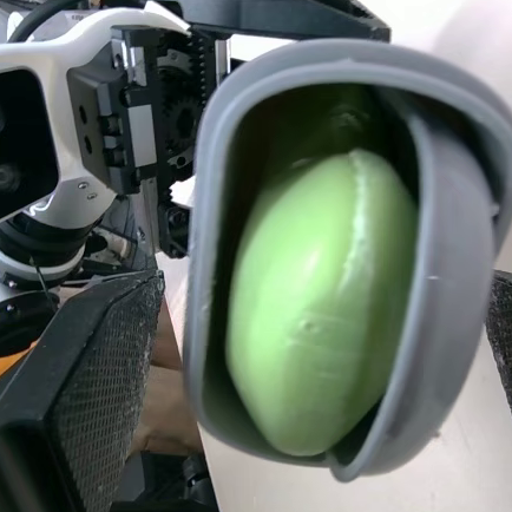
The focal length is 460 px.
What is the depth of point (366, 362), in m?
0.061
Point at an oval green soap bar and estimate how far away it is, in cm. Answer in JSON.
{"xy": [323, 269], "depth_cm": 5.7}
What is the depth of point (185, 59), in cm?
14.5
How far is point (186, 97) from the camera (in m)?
0.150
